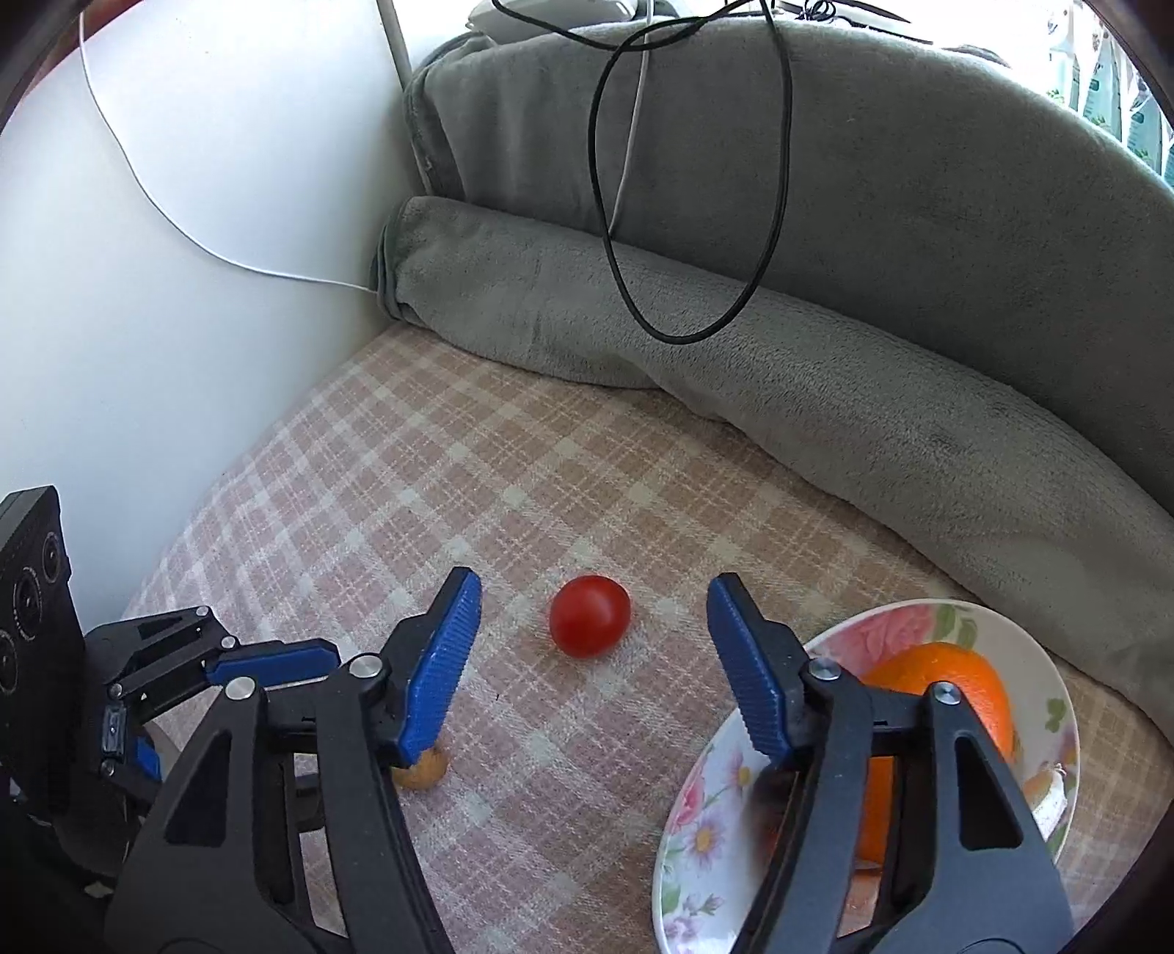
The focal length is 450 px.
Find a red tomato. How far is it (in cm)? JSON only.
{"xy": [593, 607], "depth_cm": 16.2}
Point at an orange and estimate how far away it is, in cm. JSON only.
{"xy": [910, 671], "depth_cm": 10.0}
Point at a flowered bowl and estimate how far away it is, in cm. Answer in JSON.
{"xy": [719, 836], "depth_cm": 10.5}
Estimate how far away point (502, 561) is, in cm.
20.8
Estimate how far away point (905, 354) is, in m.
0.152
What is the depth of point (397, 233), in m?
0.295
